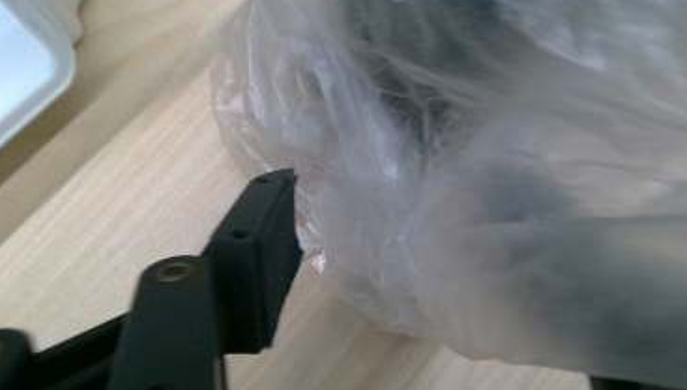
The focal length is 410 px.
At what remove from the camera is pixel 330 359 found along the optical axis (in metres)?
0.14

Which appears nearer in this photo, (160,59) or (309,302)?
(309,302)

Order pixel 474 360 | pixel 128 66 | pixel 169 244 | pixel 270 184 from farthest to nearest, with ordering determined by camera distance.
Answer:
pixel 128 66 > pixel 169 244 > pixel 474 360 > pixel 270 184

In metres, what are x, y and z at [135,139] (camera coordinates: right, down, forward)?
(-0.079, -0.021, 0.159)

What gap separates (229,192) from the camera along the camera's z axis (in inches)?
6.00

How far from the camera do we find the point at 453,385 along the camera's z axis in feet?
0.43

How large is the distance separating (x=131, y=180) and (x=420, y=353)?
0.12 m

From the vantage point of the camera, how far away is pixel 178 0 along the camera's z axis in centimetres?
17.6

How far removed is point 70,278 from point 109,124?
5.9cm

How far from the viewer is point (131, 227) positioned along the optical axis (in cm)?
14.9

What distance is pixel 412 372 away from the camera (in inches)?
5.27

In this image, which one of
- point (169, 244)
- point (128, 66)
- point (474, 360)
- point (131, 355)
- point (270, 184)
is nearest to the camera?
point (131, 355)

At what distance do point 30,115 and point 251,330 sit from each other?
0.388 ft

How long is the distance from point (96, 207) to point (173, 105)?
0.155ft

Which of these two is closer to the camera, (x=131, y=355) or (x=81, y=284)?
(x=131, y=355)

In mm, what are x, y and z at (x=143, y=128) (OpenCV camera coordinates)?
(-77, -26, 160)

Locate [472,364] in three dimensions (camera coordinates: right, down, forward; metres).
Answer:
(0.042, 0.055, 0.128)

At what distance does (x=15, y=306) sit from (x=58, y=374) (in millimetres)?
106

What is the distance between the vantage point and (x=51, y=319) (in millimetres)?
141

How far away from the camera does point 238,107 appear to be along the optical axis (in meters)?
0.15

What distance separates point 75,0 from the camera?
169 mm

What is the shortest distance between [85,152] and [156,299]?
12.0 cm

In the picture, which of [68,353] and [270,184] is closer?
[68,353]
